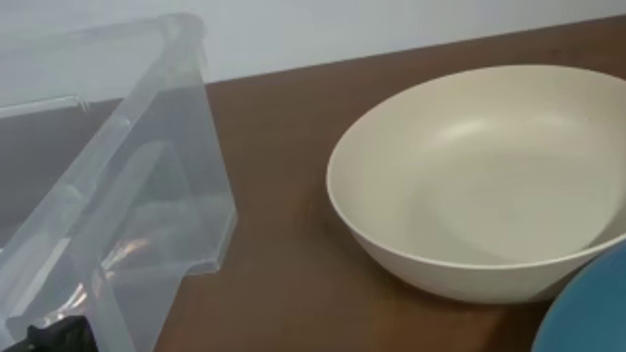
<question>To tow the cream bowl at pixel <513, 164> further from the centre of the photo, which side of it should the rope be tied to, right or left?
[A] right
[B] left</question>
<answer>[A]</answer>
<question>To get the cream bowl at pixel <513, 164> centred in the shot as soon as possible, should the camera turn right or left?
[A] left
[B] right</question>
<answer>[B]</answer>
